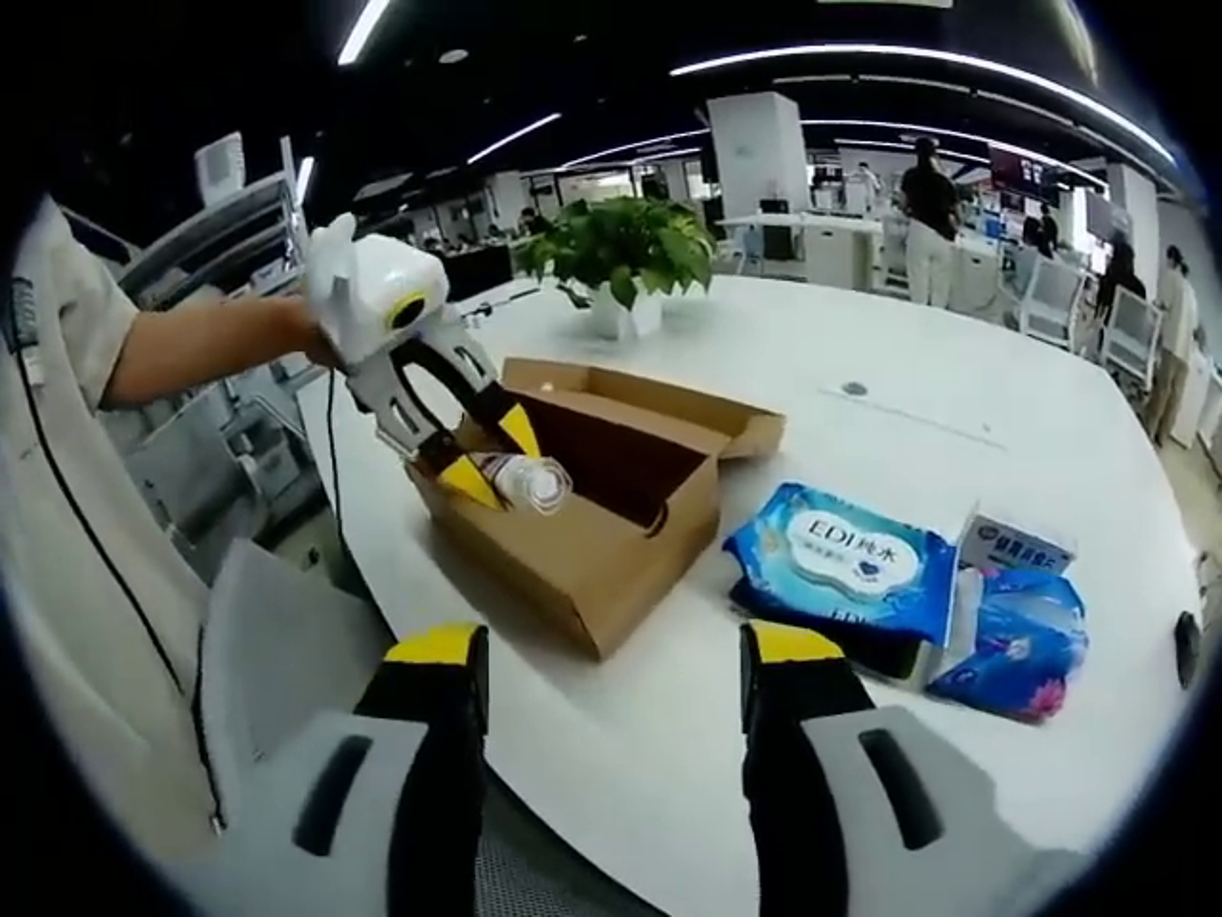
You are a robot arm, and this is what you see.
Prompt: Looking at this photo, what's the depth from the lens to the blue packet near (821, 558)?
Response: That's 9.9 in.

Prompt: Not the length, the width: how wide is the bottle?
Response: Close to 1.2 in.

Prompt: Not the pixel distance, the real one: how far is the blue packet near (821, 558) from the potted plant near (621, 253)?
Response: Close to 23.4 in.

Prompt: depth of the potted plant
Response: Depth: 25.5 in.

